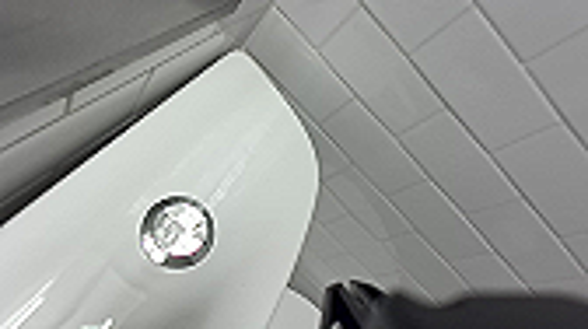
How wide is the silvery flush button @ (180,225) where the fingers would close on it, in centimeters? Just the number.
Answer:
5.3
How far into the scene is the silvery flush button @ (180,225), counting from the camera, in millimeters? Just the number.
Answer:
249
